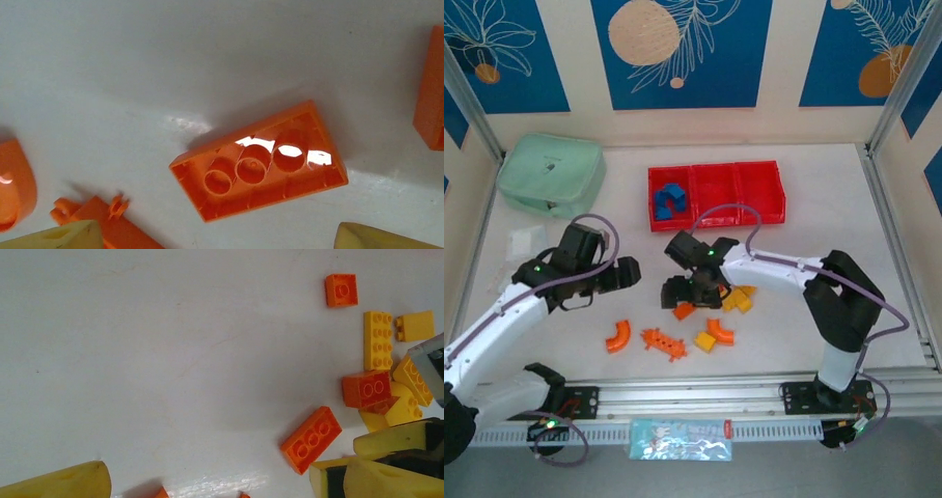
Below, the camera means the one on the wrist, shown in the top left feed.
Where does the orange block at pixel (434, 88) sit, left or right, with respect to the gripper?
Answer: Right.
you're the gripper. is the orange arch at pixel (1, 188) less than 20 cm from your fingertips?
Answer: Yes.
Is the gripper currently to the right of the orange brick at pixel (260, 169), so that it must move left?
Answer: No.
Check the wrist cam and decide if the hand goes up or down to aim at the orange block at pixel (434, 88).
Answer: Up.
